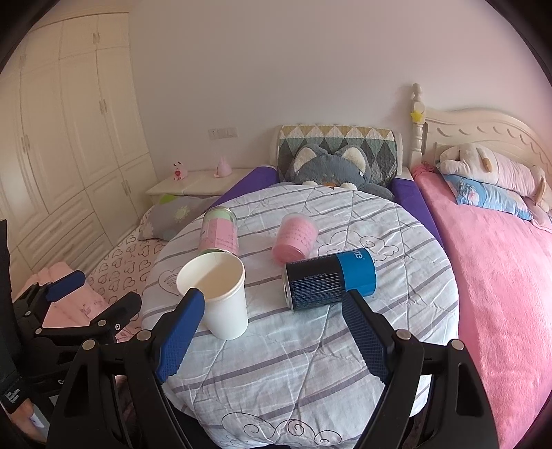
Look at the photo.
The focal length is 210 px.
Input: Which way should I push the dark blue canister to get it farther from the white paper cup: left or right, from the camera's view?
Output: right
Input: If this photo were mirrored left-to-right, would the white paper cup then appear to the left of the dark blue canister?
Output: no
